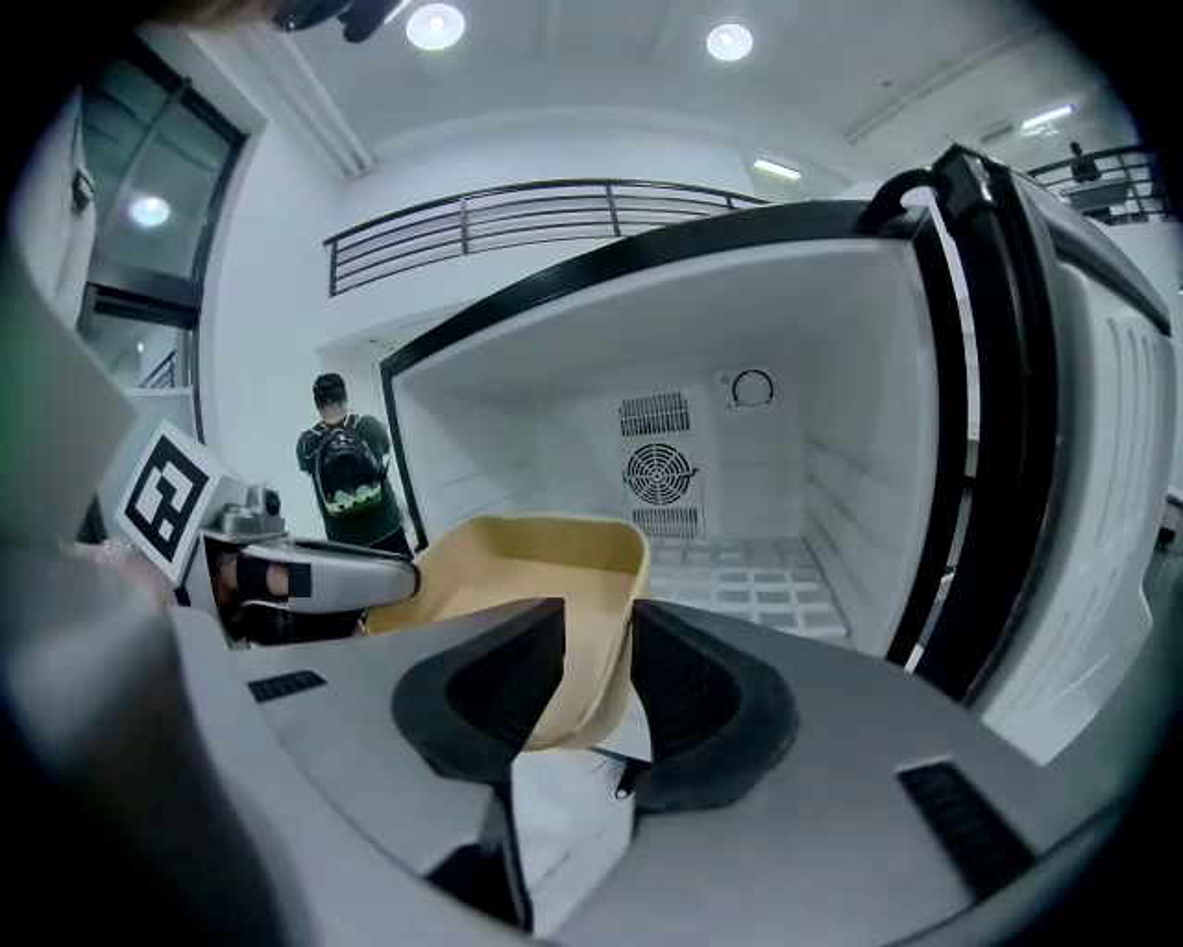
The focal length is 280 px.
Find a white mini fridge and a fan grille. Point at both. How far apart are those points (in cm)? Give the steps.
White mini fridge: pixel (745, 385), depth: about 28.5 cm
Fan grille: pixel (658, 474), depth: about 34.3 cm
Offset across the image: about 13.5 cm
Depth offset = 34.3 - 28.5 = 5.8 cm
Total distance = sqrt(offset across the image^2 + depth offset^2) = sqrt(13.5^2 + 5.8^2) = 14.7 cm
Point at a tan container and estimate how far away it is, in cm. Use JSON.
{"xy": [494, 561], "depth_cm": 20.8}
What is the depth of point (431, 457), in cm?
25.6
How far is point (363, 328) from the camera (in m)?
2.112
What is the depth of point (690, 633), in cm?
7.3
